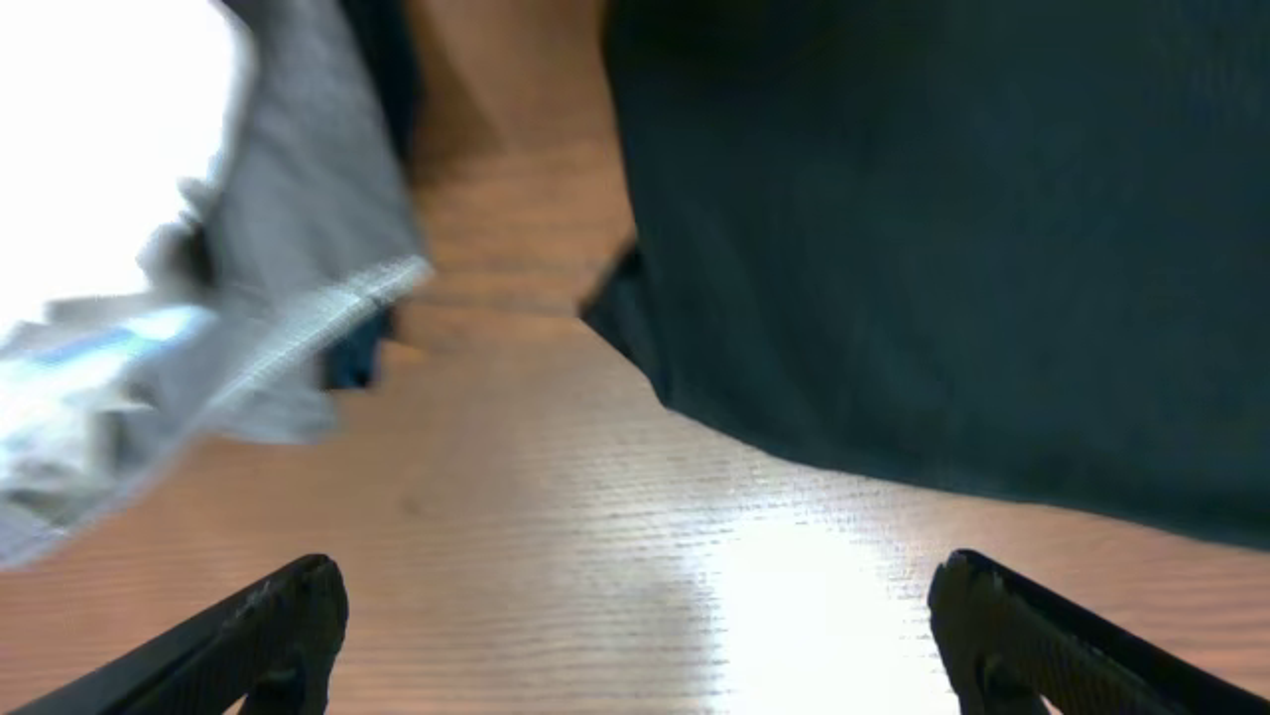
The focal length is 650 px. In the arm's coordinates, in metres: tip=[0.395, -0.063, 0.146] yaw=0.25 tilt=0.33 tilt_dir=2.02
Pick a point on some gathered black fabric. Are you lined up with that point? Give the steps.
Gathered black fabric: pixel (937, 290)
Spot straight below the gripper: (664, 392)
Error right in the picture ≈ 0.098 m
Error up in the picture ≈ 0.040 m
Picture right, in the arm's axes = (cos(yaw), sin(yaw)) = (cos(0.25), sin(0.25)) = (0.969, 0.247)
Picture up, in the arm's axes = (-sin(yaw), cos(yaw)) = (-0.247, 0.969)
Move = error right × picture right + error up × picture up = 0.098 × (0.969, 0.247) + 0.040 × (-0.247, 0.969) = (0.085, 0.063) m
Target = tip + move = (0.395, -0.063) + (0.085, 0.063) = (0.480, 0.000) m
Length of the move = √(0.085² + 0.063²) = 0.106 m
Lined up (within 0.02 m)? 0.106 ≥ 0.02, so no
